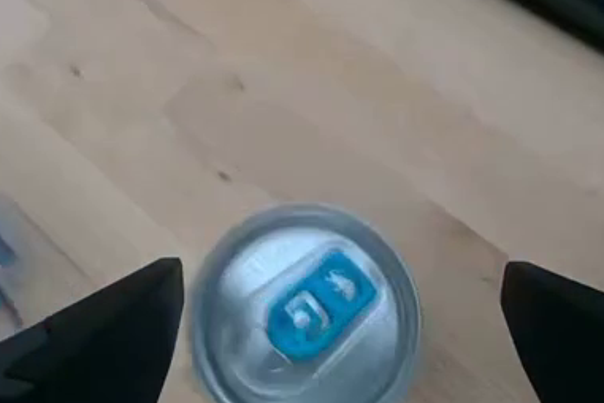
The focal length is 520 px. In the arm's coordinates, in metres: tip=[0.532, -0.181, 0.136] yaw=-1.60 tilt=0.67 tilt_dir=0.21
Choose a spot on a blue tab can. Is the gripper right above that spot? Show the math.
Blue tab can: pixel (305, 308)
Going straight down, the gripper lands at: (346, 274)
Error right in the image: about -0.009 m
Error up in the image: about -0.007 m
Image right, in the arm's axes = (cos(yaw), sin(yaw)) = (cos(-1.60), sin(-1.60)) = (-0.029, -1.000)
Image up, in the arm's axes = (-sin(yaw), cos(yaw)) = (1.000, -0.029)
Move = error right * image right + error up * image up = -0.009 * (-0.029, -1.000) + (-0.007) * (1.000, -0.029) = (-0.007, 0.009) m
Target = tip + move = (0.532, -0.181) + (-0.007, 0.009) = (0.525, -0.172) m
Distance to move = sqrt((-0.007)^2 + 0.009^2) = 0.011 m
Lined up (within 0.02 m)? 0.011 < 0.02, so yes
